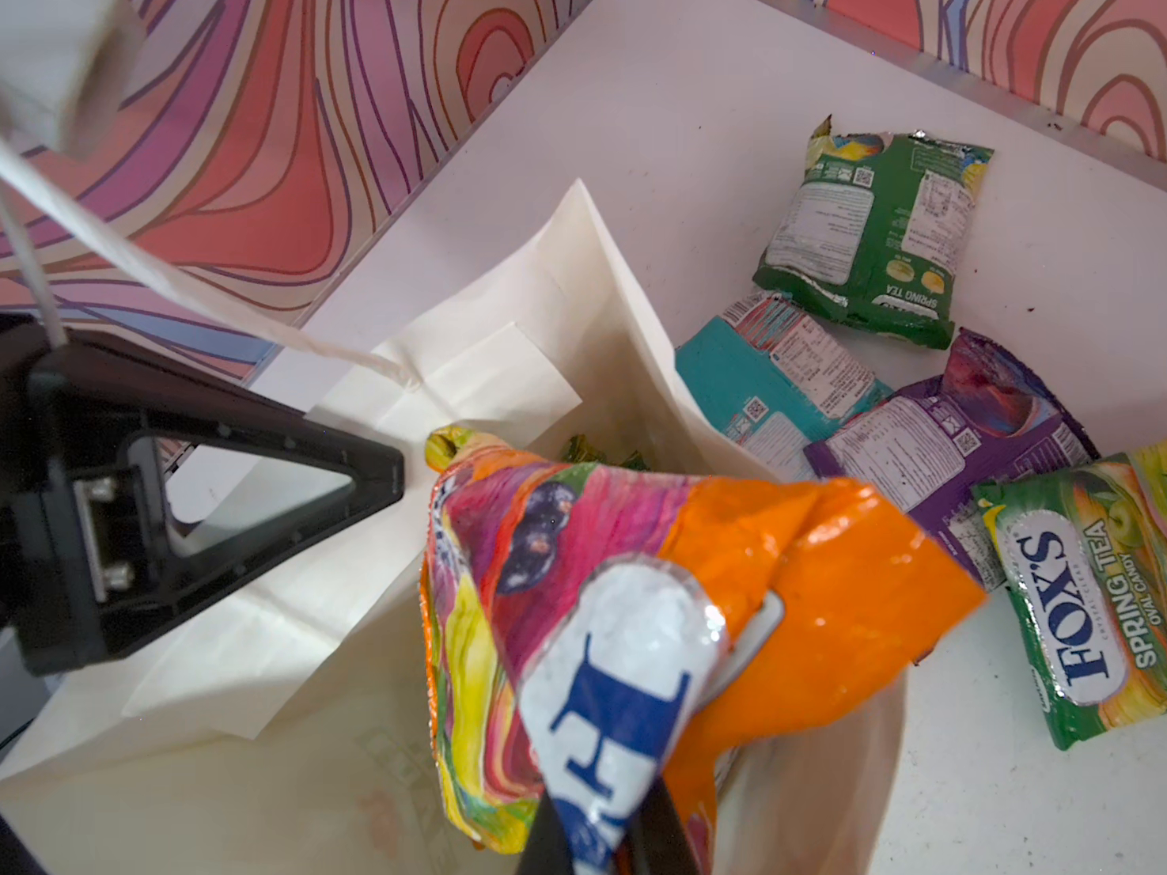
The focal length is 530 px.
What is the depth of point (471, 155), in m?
0.50
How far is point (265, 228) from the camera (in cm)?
48.9
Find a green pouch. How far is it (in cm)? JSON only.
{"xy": [866, 244], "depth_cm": 36.8}
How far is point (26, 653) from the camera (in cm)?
12.5
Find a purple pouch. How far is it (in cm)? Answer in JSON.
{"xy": [971, 426], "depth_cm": 30.8}
